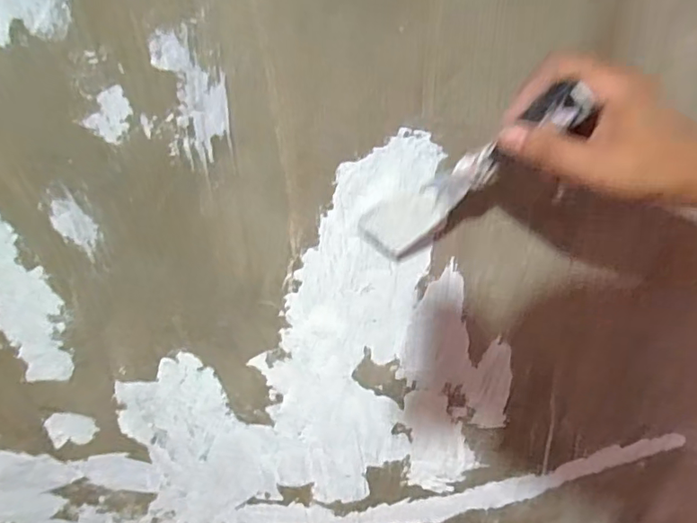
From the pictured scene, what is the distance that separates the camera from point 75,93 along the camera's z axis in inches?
15.96

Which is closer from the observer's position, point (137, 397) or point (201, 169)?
point (201, 169)

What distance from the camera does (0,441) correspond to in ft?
2.02

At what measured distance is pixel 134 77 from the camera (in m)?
0.40

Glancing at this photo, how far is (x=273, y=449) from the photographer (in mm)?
654

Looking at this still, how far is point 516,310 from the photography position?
1.855ft

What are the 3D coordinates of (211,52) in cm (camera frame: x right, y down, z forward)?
(-10.0, -15.3, 39.8)

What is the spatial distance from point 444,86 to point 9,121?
336mm

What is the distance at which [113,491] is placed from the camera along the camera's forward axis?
0.68 metres

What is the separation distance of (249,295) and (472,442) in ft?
1.16

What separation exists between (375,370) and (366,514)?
10.82 inches

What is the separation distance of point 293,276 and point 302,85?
0.587ft

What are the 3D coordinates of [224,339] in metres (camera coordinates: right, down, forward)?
(-0.126, 0.079, 0.551)

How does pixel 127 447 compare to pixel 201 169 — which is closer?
pixel 201 169

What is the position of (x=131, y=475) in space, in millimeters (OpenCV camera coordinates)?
(-265, 262, 666)

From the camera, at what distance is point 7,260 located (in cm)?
47.7

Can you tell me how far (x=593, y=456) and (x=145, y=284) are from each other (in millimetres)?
607

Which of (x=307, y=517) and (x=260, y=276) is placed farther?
(x=307, y=517)

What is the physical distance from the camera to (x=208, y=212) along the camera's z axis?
472 mm

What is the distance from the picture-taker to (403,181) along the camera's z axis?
1.534 ft

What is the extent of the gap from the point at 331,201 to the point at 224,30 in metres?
0.16

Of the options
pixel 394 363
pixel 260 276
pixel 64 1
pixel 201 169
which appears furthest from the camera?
pixel 394 363

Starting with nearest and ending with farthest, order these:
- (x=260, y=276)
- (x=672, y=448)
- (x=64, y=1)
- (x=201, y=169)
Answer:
(x=64, y=1)
(x=201, y=169)
(x=260, y=276)
(x=672, y=448)
